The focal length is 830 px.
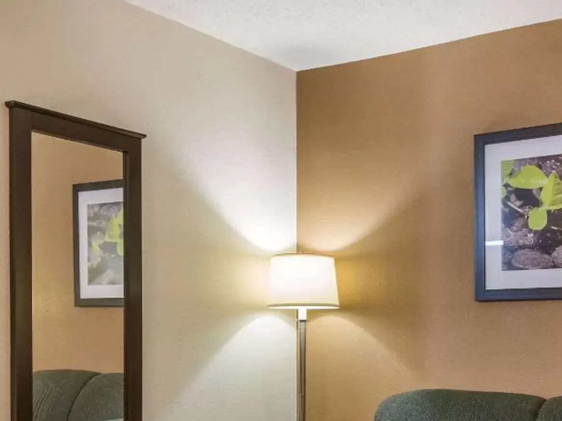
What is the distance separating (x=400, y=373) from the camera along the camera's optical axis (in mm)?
4012

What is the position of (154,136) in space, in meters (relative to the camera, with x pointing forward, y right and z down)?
(3.84, -0.54, -0.31)

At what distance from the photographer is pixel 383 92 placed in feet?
14.0

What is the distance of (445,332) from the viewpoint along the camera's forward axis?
388 cm

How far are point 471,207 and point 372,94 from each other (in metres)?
0.84

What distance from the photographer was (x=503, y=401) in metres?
3.46

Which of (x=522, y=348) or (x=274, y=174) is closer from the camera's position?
(x=522, y=348)

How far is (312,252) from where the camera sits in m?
4.49

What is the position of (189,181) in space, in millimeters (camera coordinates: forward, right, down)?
(3979, -407, -127)

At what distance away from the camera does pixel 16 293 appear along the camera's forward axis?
126 inches

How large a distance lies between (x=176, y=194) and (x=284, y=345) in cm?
103

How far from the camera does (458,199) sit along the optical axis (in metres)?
3.92

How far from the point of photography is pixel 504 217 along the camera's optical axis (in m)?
3.71

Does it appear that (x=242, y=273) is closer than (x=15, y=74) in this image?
No

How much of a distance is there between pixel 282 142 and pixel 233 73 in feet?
1.53

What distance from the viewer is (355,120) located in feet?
14.4

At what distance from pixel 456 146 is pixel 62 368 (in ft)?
6.65

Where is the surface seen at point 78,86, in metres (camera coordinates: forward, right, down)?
(3.55, -0.79, -0.48)

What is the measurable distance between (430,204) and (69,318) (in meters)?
1.74

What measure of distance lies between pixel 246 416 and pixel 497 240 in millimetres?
1516
